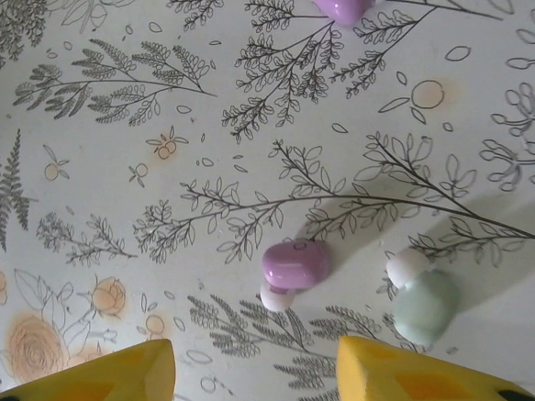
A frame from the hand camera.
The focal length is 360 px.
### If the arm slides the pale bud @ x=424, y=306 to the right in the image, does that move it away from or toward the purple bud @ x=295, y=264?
away from

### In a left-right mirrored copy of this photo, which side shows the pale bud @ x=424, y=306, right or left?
left

